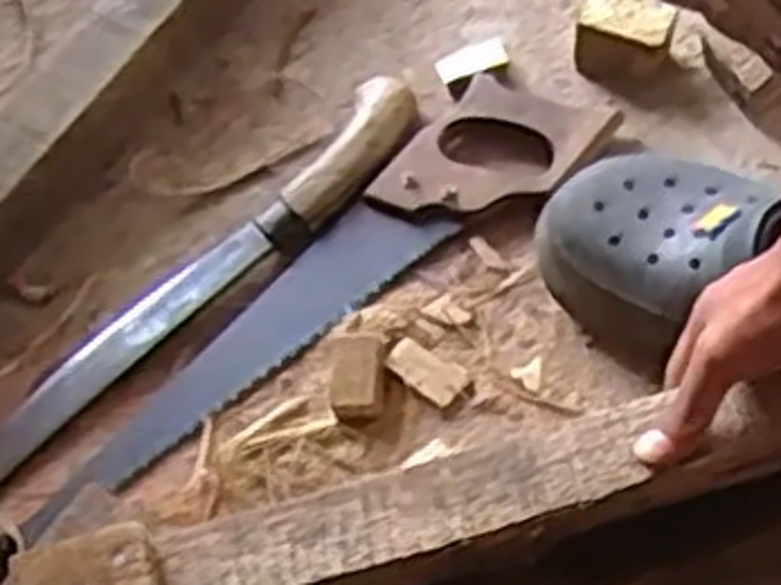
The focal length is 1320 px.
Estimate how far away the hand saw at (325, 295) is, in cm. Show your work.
Opposite edges: (22, 528), (613, 114)
Actual size ≈ 43.1 cm
Size in pixels = √((613 - 22)² + (528 - 114)²) = 722 px
Distance from the camera = focal length · actual size / size in pixels = 1320 · 43.1 / 722 = 78.8 cm
